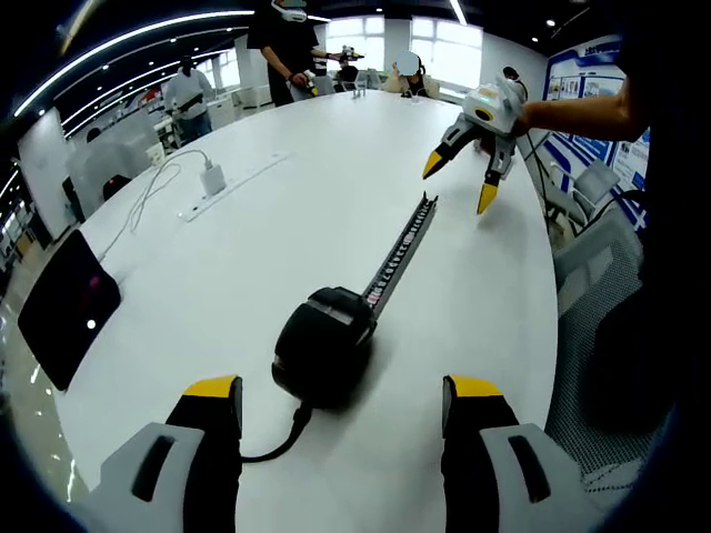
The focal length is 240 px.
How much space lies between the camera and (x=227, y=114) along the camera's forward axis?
253.9cm

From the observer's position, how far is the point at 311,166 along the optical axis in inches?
17.99

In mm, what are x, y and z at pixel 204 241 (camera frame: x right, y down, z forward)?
(-221, -46, 309)

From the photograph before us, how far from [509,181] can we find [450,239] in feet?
1.155

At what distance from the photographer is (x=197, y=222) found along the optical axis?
0.340 meters

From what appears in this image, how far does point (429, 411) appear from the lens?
0.574 feet

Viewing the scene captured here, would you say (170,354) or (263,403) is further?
(170,354)

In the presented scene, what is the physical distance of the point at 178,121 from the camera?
5.813ft

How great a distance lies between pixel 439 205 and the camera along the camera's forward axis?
0.366 metres

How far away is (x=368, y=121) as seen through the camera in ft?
2.387

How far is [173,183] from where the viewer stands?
46.2 cm

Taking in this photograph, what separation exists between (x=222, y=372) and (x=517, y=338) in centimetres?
31.9

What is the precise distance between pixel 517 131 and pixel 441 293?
275 millimetres

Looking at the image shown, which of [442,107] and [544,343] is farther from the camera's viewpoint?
[442,107]

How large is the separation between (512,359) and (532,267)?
167mm

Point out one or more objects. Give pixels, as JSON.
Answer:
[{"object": "thin black cord", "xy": [298, 428]}]

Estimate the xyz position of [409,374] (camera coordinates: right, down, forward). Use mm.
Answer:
(55, 95, 198)

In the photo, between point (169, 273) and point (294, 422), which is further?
point (169, 273)
